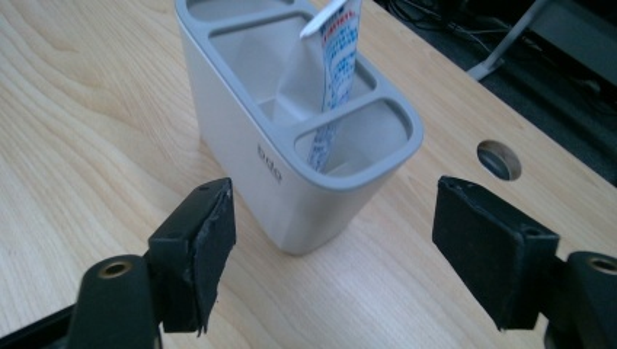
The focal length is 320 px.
**What's the distance to the spot at x=232, y=277 from the camera position?
(A) 0.044 m (B) 0.097 m (C) 0.212 m**
(C)

**Work out how far the tube at x=333, y=71 is from the camera's viewpoint.
(A) 0.099 m (B) 0.162 m**
(B)

**Depth to the spot at x=239, y=300, please.
(A) 0.110 m (B) 0.717 m (C) 0.206 m (D) 0.384 m**
(C)

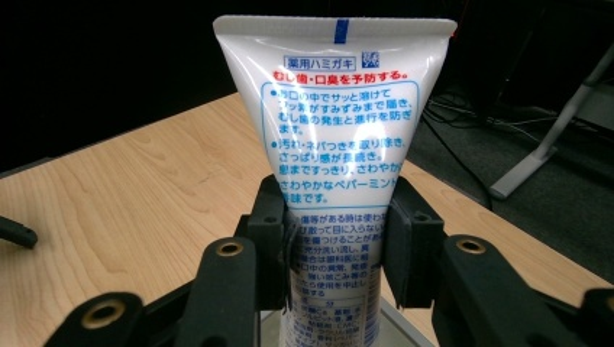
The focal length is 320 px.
**What's the distance to the white toothpaste tube at x=341, y=136 from the camera position?
(A) 0.053 m (B) 0.078 m (C) 0.036 m**
(B)

**Work out how far the spot at x=138, y=265 is from the camera's viewpoint.
(A) 1.287 m (B) 0.621 m (C) 2.668 m (D) 0.299 m**
(D)

**Depth to the spot at x=462, y=326, please.
(A) 0.557 m (B) 0.270 m (C) 0.064 m (D) 0.131 m**
(C)

